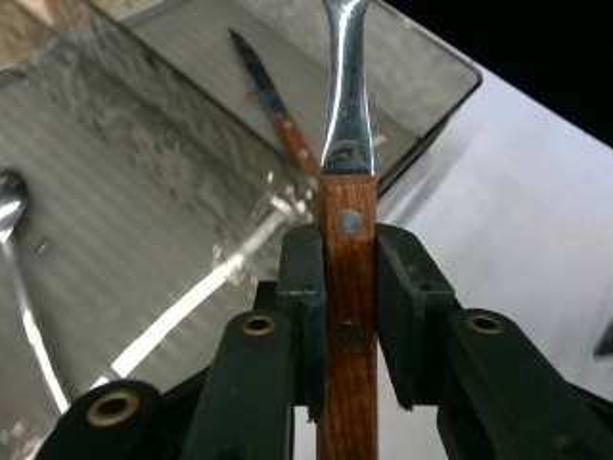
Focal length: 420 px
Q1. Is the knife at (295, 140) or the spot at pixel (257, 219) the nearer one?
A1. spot at pixel (257, 219)

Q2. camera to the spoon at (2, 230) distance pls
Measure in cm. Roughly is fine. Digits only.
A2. 24

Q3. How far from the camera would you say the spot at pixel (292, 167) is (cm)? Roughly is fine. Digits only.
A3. 21

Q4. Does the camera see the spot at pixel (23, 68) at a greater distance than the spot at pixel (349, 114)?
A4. Yes

